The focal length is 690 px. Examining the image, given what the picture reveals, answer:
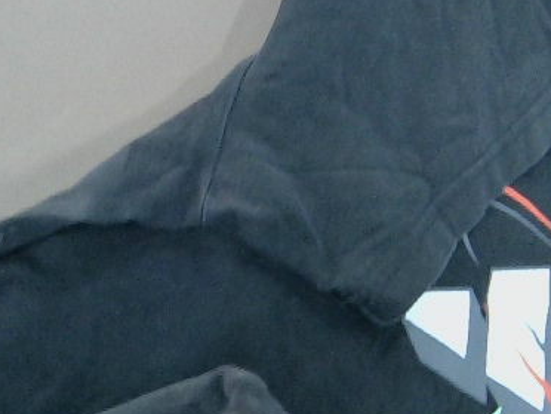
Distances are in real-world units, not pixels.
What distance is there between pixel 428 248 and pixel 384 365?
0.05 m

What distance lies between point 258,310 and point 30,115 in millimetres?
121

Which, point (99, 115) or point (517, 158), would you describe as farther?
point (517, 158)

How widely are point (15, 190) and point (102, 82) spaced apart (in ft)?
0.20

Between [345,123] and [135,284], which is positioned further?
[345,123]

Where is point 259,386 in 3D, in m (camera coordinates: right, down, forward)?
(-0.004, 0.044, 0.167)

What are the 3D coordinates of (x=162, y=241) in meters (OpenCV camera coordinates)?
(-0.043, 0.013, 0.257)

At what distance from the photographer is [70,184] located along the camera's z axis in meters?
0.27

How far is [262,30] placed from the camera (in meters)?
0.33

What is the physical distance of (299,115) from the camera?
0.922ft

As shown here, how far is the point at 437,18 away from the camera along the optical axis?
0.33m

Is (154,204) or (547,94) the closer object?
(154,204)

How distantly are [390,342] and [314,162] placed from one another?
80mm

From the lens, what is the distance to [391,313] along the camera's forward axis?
28.7cm

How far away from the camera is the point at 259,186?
0.871 feet

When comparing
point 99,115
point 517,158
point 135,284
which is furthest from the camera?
point 517,158

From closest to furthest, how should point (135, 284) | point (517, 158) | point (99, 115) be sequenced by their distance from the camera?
point (135, 284)
point (99, 115)
point (517, 158)

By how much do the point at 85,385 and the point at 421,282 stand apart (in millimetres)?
141

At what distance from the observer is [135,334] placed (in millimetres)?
245

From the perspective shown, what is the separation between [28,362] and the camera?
0.748 feet

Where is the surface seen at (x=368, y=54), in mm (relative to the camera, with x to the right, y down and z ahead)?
(40, -66, 306)

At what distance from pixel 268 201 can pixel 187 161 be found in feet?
0.11

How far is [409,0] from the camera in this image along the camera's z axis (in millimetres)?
326
